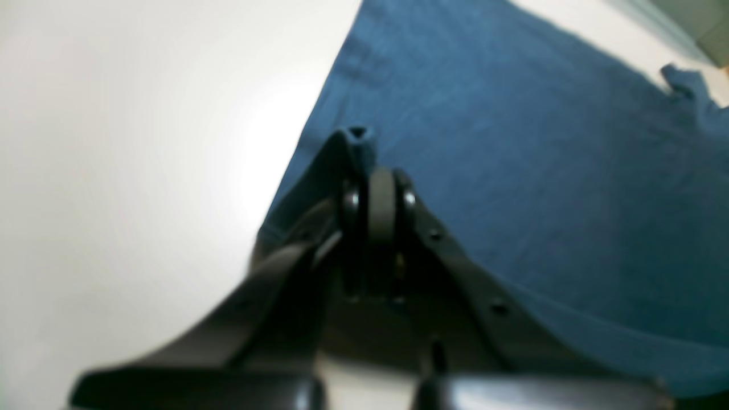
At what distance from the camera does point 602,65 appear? It's about 15.9 inches away.
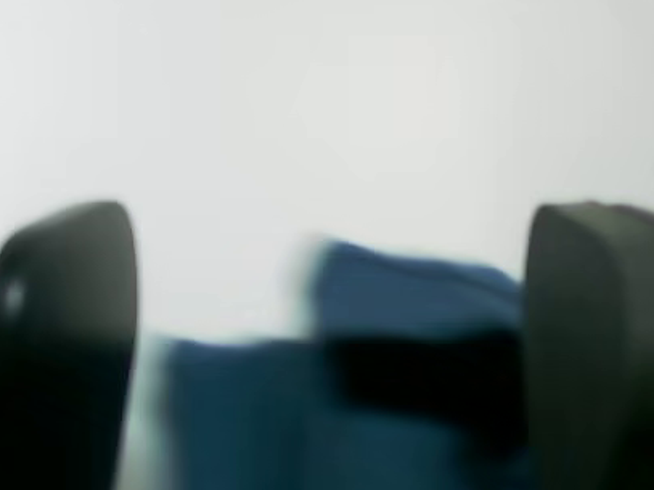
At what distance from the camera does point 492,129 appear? It's about 8.3 inches away.
